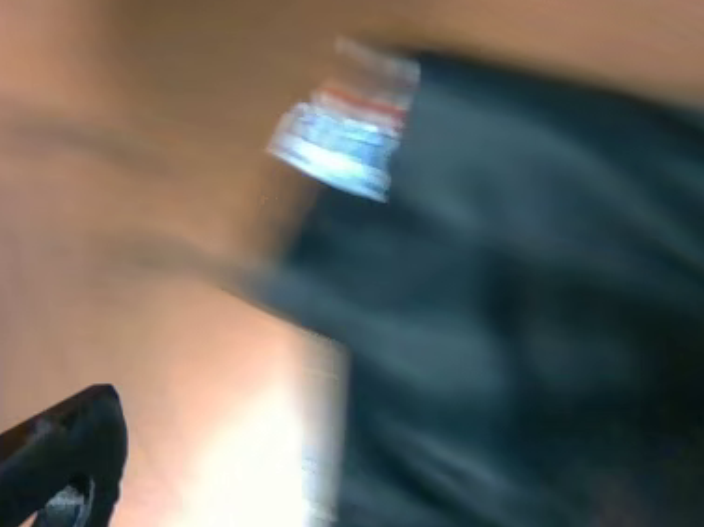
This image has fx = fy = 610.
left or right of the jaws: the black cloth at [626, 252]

From what I can see, right.

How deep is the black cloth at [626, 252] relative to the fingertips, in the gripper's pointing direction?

3.2 in more.

